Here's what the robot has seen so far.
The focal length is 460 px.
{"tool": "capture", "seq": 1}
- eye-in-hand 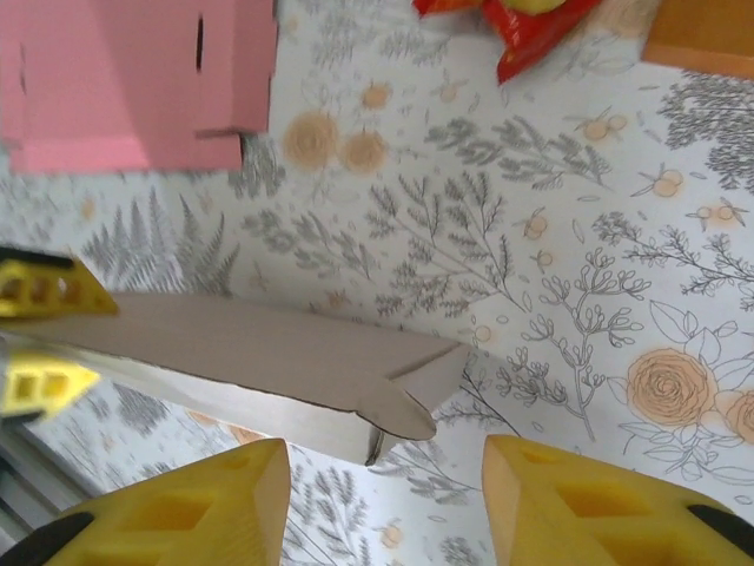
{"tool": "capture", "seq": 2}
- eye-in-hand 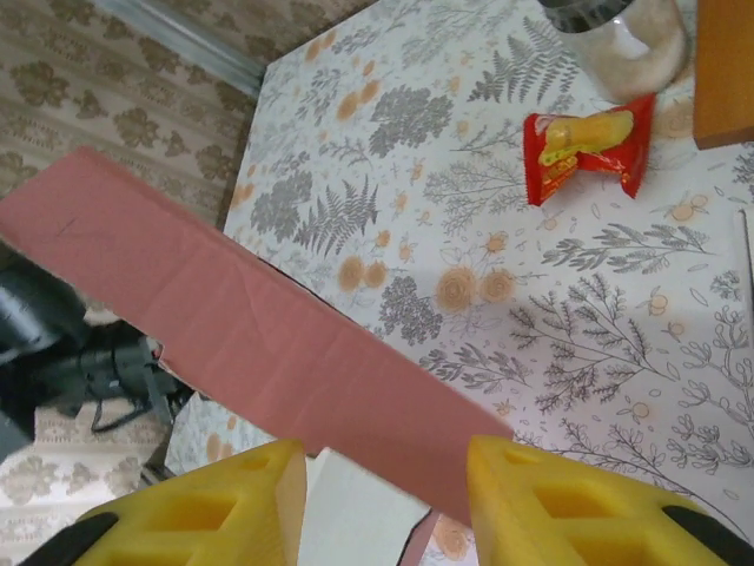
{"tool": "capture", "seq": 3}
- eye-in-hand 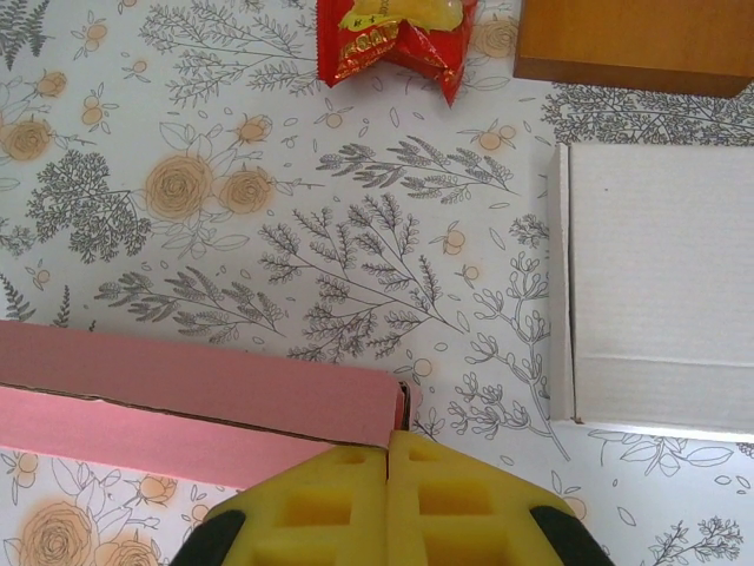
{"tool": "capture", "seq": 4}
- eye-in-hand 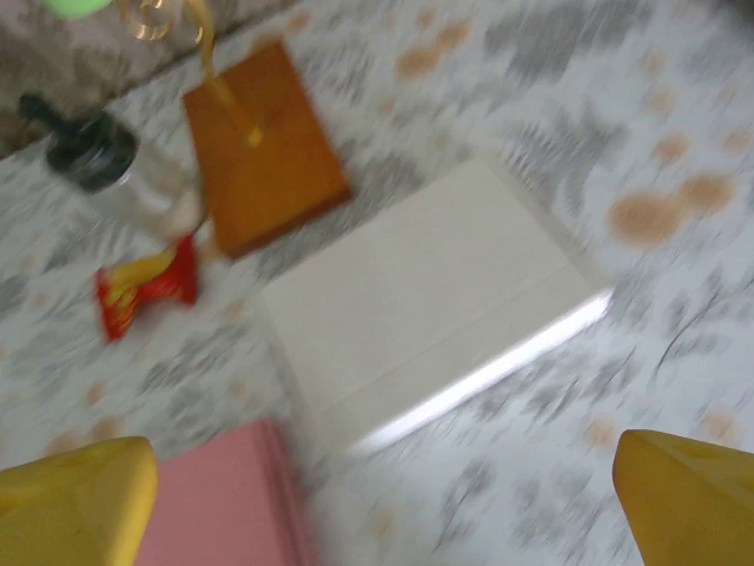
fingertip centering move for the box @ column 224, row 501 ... Left by 0.094 m, then down by 0.164 m.
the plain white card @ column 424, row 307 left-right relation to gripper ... Right.
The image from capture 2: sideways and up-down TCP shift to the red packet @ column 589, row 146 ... Right by 0.142 m, then up by 0.024 m.
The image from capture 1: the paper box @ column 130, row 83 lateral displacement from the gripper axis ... Left by 0.193 m.
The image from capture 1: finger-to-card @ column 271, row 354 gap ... 0.097 m.
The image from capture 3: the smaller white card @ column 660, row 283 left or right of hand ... Right.
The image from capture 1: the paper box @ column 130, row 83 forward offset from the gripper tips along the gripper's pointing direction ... 0.317 m.
